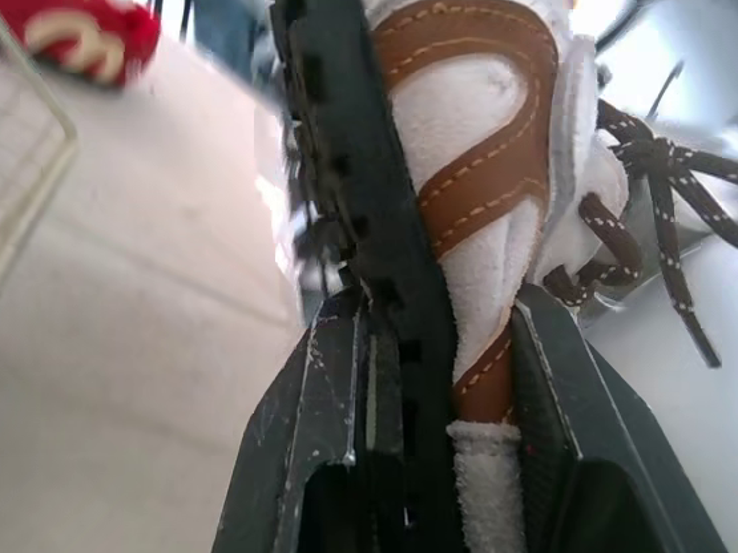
How much distance separates the camera from point <657, 428> (mm)? Answer in a sentence.
Answer:
By my estimate, point <657, 428> is 60 mm from the camera.
Estimate depth: point <329, 72>. Report lengths in mm. Answer in a sentence.
Answer:
The estimated depth of point <329, 72> from the camera is 72 mm.
What's the range from the camera to point <19, 29> (mm)? Answer in a sentence.
Answer:
Relative to the camera, point <19, 29> sits at a depth of 342 mm.
Is point <201, 317> nearer to the point the photo was taken from than point <467, 173>? Yes or no?
Answer:
no
From where this photo was taken, how far away is point <378, 326> (mm)? Answer in a sentence.
Answer:
The distance from the camera to point <378, 326> comes out to 74 mm.
How far does point <15, 367> lie from the point of view of this shot (mm)? Answer in a sentence.
Answer:
Seen from the camera, point <15, 367> lies at a depth of 238 mm.
